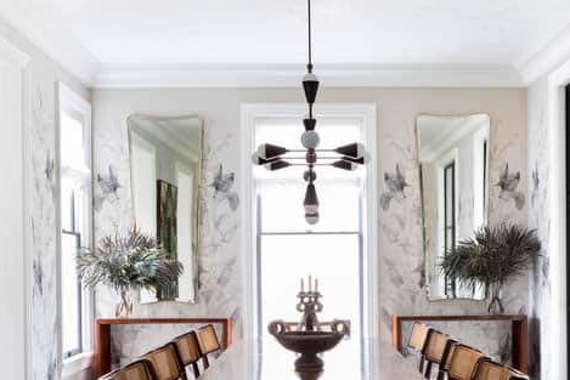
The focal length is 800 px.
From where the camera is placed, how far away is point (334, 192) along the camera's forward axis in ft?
23.9

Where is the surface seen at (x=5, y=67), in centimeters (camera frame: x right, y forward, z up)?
(-178, 533, 77)

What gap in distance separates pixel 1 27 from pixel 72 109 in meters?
1.50

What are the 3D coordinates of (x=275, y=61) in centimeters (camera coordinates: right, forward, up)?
(-7, 688, 106)

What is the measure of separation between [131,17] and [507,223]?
11.7 feet

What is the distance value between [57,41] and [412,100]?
3000 mm

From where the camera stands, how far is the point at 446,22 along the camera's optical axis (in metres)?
5.75

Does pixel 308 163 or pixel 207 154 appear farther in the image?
pixel 207 154

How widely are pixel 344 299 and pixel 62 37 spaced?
321cm

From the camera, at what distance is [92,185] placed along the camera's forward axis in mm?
7096

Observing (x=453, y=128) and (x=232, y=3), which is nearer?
(x=232, y=3)

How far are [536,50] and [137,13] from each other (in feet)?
10.2

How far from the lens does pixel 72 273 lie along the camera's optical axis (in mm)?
6545

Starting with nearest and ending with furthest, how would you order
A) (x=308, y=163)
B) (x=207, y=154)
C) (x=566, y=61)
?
(x=308, y=163)
(x=566, y=61)
(x=207, y=154)

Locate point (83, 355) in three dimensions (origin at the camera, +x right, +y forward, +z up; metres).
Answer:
(-1.67, 6.63, -1.37)

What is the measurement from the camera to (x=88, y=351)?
268 inches

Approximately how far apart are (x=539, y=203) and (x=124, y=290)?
351 cm

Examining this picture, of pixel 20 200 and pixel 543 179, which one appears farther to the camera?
pixel 543 179

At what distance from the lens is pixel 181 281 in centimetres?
697

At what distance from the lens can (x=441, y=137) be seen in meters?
7.14

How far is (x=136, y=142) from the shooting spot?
23.4ft

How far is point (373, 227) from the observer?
701 cm

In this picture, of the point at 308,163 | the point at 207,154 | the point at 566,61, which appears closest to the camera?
the point at 308,163
